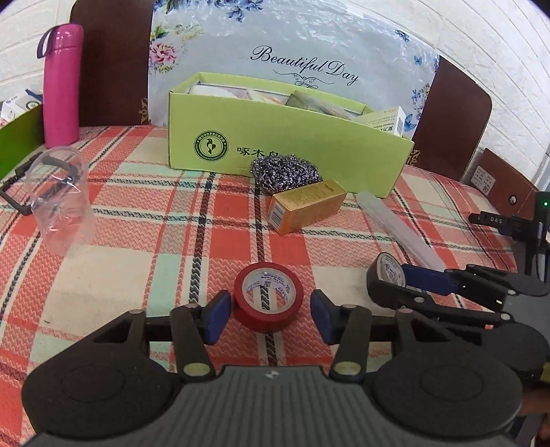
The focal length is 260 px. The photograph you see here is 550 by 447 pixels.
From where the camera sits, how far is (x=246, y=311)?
0.487 feet

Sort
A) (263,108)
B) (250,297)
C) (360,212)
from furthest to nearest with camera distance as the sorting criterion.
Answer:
(360,212)
(263,108)
(250,297)

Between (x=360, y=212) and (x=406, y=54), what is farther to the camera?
(x=406, y=54)

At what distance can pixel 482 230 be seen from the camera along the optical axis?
34.7 cm

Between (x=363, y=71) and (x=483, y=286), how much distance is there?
36.0 centimetres

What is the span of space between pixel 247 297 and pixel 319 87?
34.9 cm

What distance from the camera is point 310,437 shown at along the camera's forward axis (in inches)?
1.53

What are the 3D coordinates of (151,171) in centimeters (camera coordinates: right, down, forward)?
(-13.2, -6.8, 25.5)

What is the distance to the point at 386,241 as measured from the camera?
254 mm

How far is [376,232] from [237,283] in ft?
0.567

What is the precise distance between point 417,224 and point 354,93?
0.772 feet

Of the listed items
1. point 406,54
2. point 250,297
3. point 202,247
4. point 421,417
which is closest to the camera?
point 421,417

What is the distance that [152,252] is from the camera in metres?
0.183

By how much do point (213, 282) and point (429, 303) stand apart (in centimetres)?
14.8

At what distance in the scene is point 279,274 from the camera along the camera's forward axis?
6.76 inches

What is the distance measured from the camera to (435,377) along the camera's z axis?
4.9 centimetres

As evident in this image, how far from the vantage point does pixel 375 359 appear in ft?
0.498

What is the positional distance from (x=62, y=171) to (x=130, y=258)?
17.7 centimetres

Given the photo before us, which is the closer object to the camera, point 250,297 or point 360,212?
point 250,297

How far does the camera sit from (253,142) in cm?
25.2

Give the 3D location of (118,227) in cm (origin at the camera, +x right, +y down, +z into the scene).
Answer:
(-13.1, -0.4, 19.0)

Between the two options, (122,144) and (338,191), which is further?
(122,144)

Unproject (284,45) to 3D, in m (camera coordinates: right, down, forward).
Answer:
(0.019, -0.277, 0.306)
